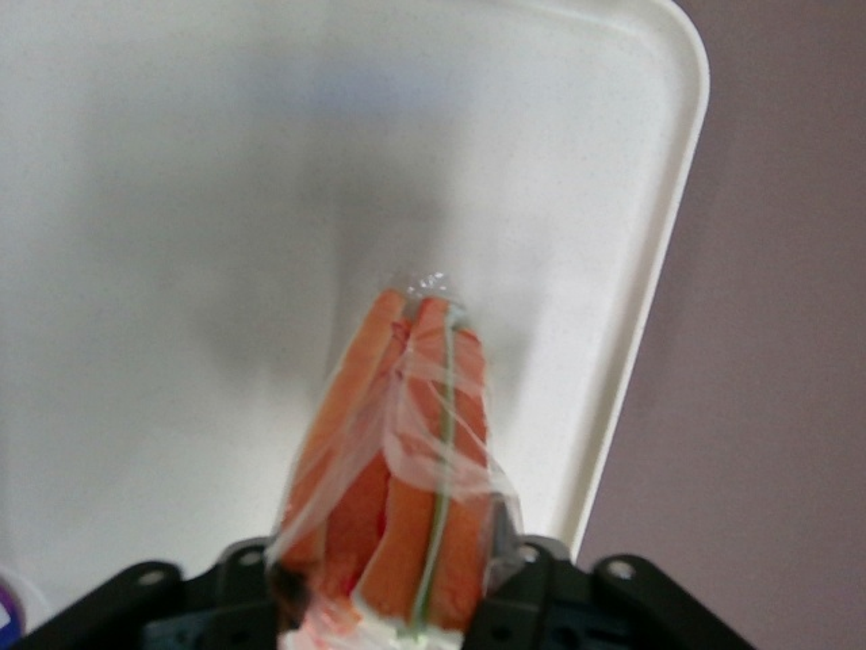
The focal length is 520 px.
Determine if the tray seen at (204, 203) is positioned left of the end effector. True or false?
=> True.
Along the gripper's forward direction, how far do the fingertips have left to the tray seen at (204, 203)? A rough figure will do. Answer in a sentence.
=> Counting only the direction the gripper points, the tray seen at (204, 203) is ahead of the jaw tips by 5 cm.
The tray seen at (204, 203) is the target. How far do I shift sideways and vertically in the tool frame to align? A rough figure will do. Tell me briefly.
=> Shift 8 cm left and 9 cm up.
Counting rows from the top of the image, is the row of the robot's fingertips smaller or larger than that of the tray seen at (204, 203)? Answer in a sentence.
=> The row number is larger for the robot's fingertips.
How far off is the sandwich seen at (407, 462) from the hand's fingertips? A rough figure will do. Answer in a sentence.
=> The distance from the fingertips to the sandwich seen at (407, 462) is 4 cm.
